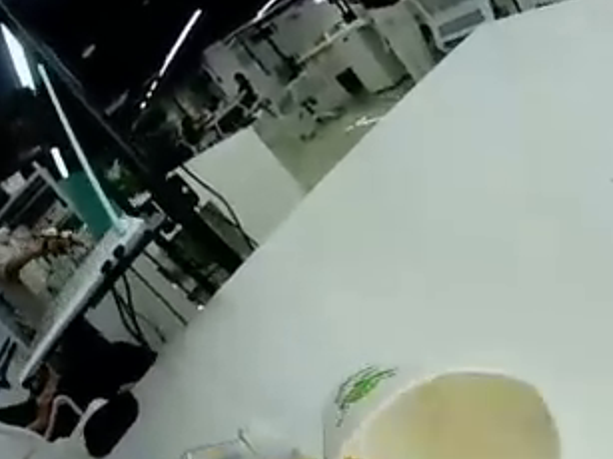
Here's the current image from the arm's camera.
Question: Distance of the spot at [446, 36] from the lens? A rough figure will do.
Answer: Its depth is about 257 cm.

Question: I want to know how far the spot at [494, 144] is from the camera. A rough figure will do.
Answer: The spot at [494, 144] sits about 40 cm away.

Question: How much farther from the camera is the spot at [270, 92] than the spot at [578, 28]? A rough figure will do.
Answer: Looks like 456 cm.

